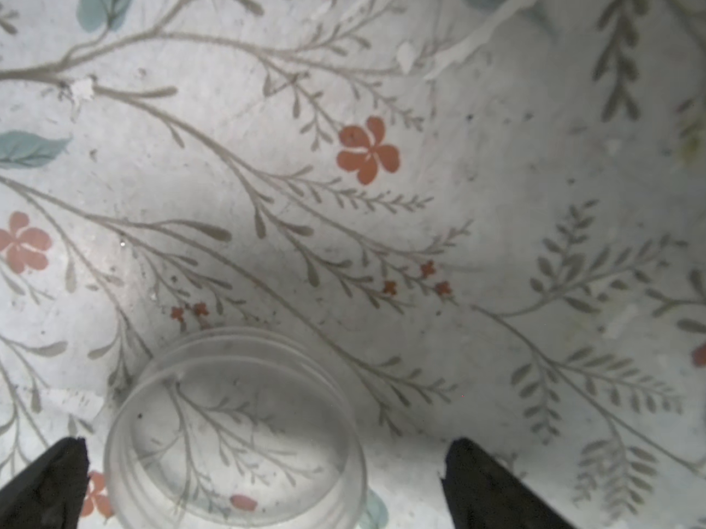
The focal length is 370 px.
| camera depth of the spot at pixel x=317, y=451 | 0.107 metres. |
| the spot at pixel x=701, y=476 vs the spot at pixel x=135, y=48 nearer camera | The spot at pixel x=135, y=48. |
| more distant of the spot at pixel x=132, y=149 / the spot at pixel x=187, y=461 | The spot at pixel x=187, y=461. |
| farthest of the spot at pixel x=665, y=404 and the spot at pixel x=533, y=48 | The spot at pixel x=665, y=404. |
